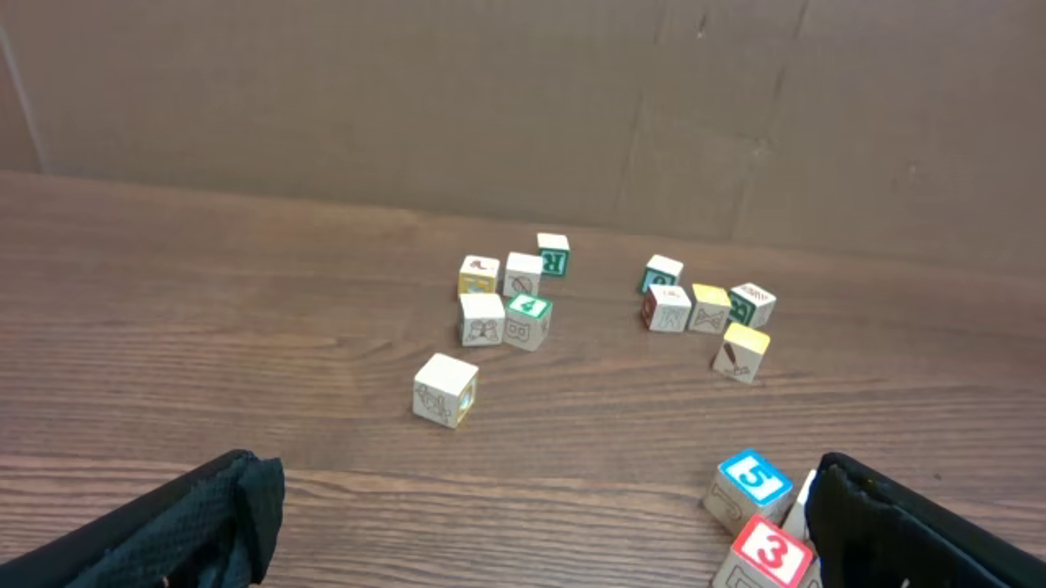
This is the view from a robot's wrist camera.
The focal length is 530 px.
camera range to the cream-white cube at (x=445, y=381) = 319 mm
the cream-white cube at (x=445, y=381) - width = 38 mm
range the cream cube at (x=746, y=343) to the cream-white cube at (x=445, y=381) = 230 mm
the cream cube at (x=746, y=343) est. width = 29 mm
the cream cube at (x=746, y=343) distance from lens = 399 mm
